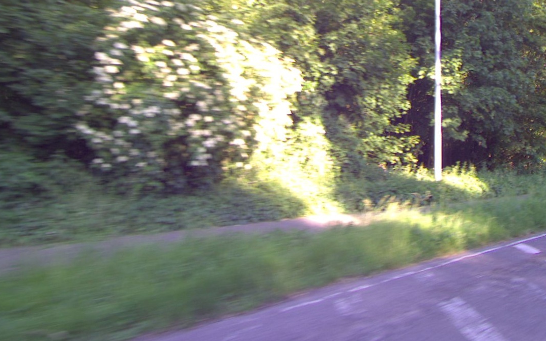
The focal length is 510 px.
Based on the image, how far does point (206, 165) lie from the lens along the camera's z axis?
10003mm

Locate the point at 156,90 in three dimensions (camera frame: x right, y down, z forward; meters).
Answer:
(-2.06, -1.38, 9.03)

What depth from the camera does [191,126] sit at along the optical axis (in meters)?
9.01

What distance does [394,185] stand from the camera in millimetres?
13012

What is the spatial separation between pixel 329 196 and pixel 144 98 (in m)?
4.79

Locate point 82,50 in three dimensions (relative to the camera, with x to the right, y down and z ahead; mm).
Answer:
(-3229, -1979, 8669)

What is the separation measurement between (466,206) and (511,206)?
792 mm

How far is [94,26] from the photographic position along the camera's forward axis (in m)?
8.97

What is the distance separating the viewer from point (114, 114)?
28.6 feet

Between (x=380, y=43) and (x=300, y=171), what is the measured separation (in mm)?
5503

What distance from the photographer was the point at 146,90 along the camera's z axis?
28.3ft

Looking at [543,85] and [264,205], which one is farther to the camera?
[543,85]

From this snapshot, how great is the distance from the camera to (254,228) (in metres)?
9.06

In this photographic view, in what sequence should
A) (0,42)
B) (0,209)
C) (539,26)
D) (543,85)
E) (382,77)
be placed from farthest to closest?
1. (543,85)
2. (539,26)
3. (382,77)
4. (0,42)
5. (0,209)

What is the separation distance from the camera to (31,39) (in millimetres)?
8719

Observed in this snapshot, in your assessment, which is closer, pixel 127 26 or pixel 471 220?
pixel 127 26

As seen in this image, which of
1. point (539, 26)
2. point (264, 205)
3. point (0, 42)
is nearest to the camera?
point (0, 42)

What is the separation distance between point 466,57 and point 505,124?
132 inches

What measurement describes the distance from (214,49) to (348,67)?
590 cm

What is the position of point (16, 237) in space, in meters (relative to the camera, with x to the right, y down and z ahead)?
(-3.70, 0.92, 7.54)

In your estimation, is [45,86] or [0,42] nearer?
[45,86]

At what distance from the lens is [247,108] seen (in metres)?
9.73

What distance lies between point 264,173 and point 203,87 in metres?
3.72
